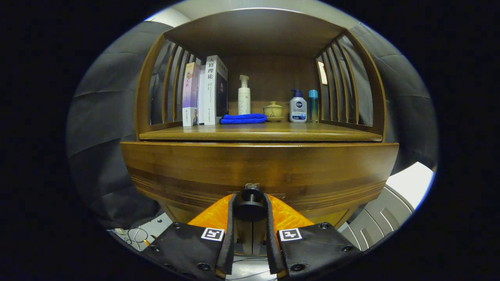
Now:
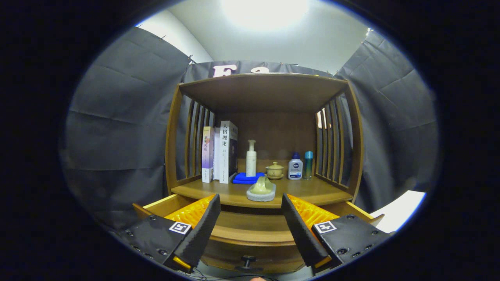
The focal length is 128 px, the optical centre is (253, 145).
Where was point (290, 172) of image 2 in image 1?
[293, 113]
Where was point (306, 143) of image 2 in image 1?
[308, 86]
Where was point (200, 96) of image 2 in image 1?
[185, 39]
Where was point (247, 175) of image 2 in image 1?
[240, 113]
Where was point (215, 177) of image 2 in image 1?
[199, 120]
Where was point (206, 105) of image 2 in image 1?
[192, 51]
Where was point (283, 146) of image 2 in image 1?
[282, 90]
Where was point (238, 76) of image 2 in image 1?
[228, 12]
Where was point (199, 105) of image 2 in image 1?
[183, 50]
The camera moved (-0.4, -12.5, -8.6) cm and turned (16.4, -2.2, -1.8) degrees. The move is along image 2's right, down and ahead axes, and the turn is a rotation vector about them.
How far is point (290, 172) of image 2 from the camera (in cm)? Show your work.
Same point in image 1: (293, 113)
Lens distortion: too large to triangulate
Depth ≈ 51.6 cm
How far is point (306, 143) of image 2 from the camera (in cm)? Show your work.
Same point in image 1: (308, 86)
Lens distortion: too large to triangulate
Depth ≈ 59.8 cm
